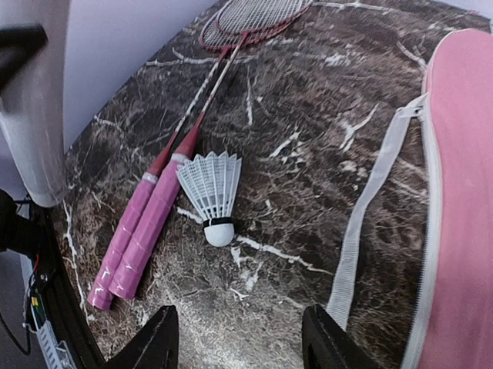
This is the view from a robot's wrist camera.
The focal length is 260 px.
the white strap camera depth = 0.173 metres
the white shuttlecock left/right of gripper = left
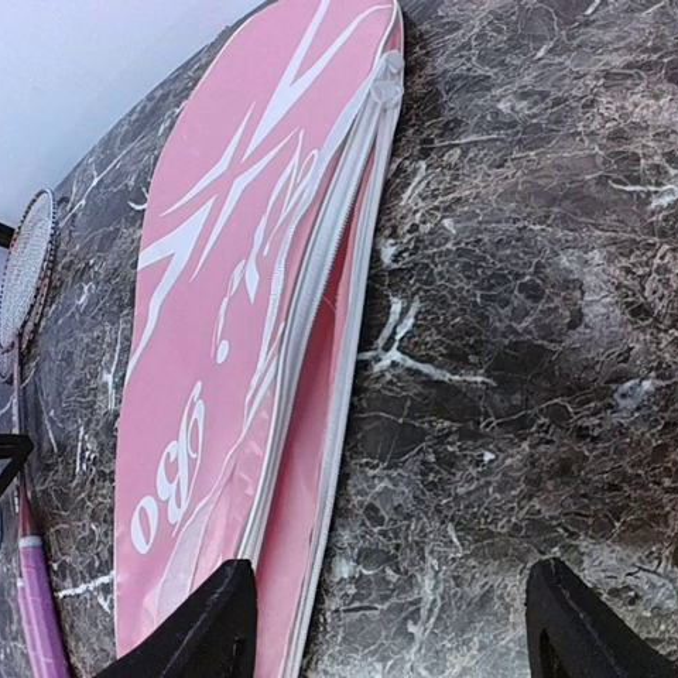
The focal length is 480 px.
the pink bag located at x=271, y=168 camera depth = 0.254 metres
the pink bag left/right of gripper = left
